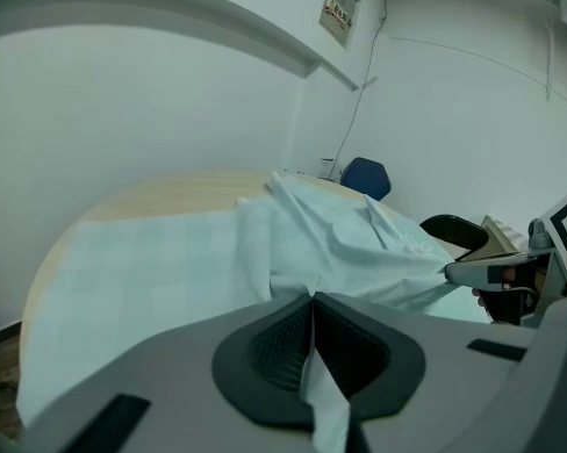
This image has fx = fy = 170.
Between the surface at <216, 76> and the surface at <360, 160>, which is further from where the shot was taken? surface at <360, 160>
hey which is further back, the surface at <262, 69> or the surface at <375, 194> surface at <375, 194>
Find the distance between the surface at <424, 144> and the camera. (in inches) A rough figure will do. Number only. 45
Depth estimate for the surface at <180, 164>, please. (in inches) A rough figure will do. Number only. 32
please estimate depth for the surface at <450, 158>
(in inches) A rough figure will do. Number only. 41
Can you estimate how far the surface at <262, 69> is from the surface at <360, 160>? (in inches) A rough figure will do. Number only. 39
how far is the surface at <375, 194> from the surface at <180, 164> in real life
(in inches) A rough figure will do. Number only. 54
